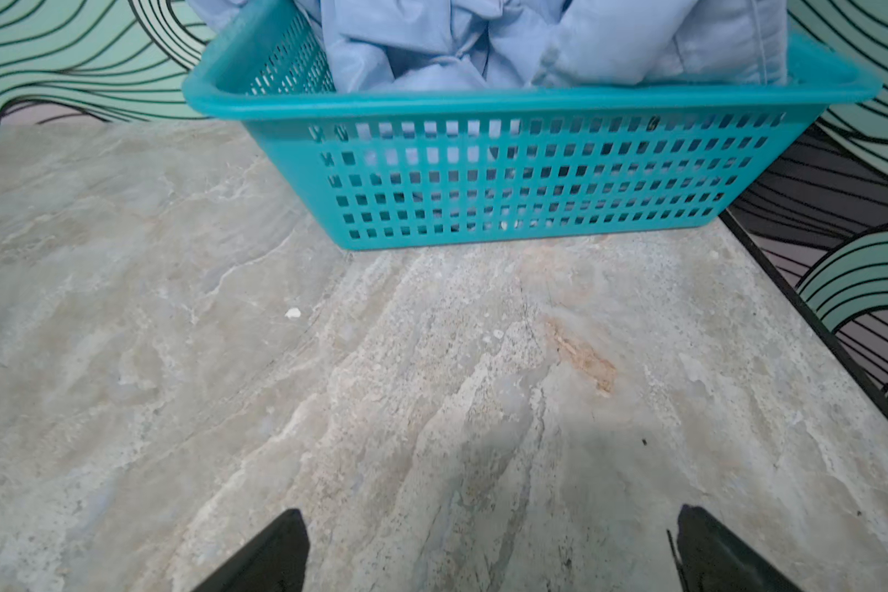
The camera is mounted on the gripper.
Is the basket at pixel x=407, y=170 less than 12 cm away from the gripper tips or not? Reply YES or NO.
NO

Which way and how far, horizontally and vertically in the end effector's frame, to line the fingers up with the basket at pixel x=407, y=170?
4.1 cm left and 6.3 cm up

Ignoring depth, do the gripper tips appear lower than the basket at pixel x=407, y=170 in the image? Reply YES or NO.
YES

